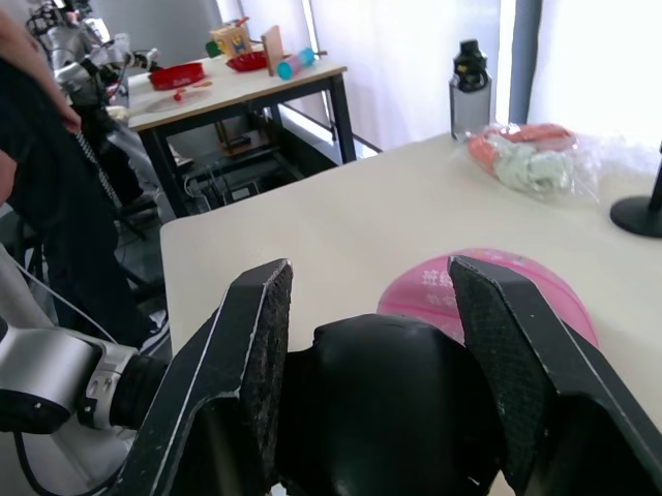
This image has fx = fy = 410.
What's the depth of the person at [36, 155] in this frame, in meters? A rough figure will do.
Around 1.05 m.
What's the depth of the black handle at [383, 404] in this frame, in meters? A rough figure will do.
Around 0.07 m.
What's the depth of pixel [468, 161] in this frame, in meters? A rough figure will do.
Around 0.78 m.
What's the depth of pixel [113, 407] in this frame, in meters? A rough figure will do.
Around 0.32 m.
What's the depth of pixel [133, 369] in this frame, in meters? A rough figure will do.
Around 0.33 m.
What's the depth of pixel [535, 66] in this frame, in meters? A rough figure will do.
Around 0.90 m.
